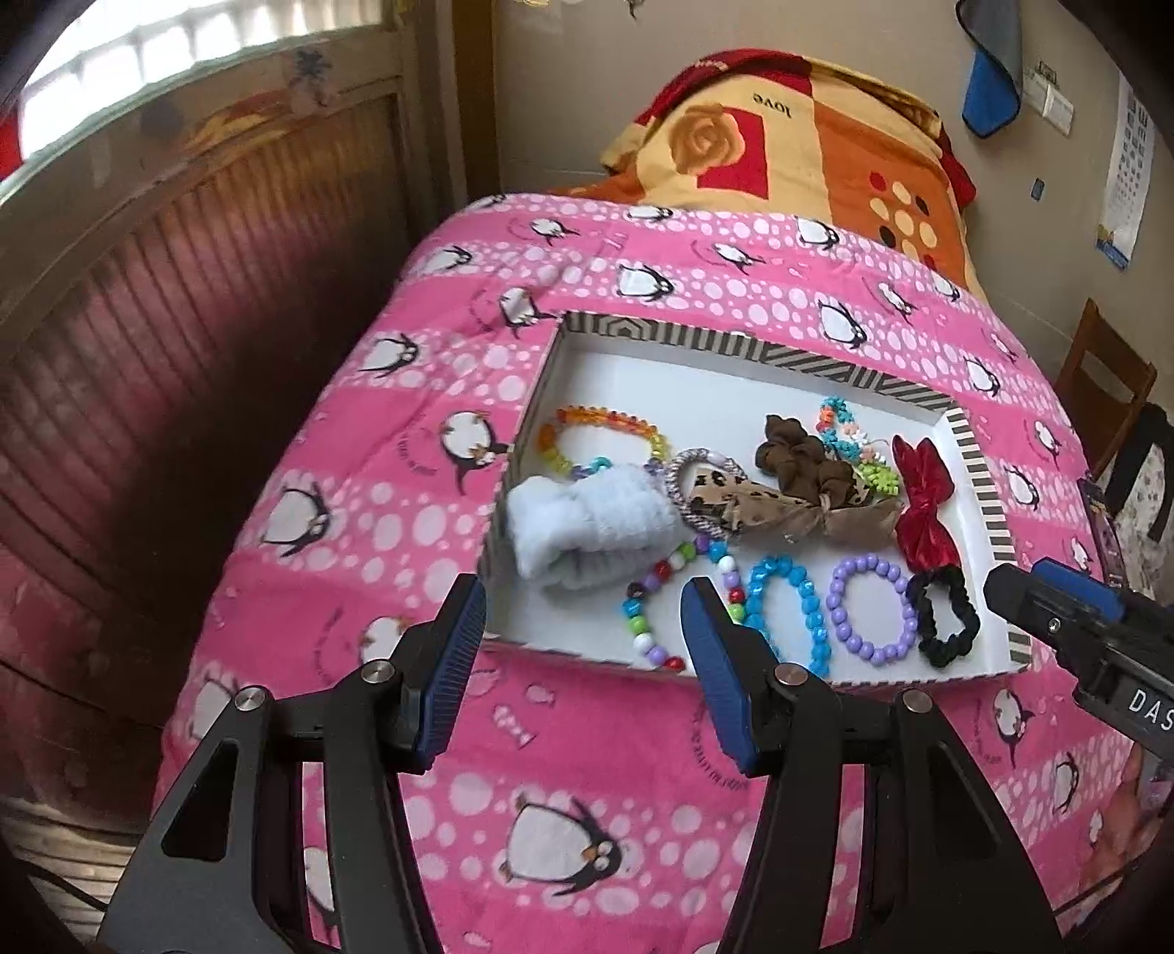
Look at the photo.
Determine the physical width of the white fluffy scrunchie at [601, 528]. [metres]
0.052 m
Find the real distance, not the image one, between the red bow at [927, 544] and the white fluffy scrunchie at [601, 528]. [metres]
0.213 m
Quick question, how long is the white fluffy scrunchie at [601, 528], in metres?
0.077 m
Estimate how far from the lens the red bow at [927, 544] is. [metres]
0.223 m
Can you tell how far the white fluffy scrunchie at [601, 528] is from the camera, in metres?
0.192 m
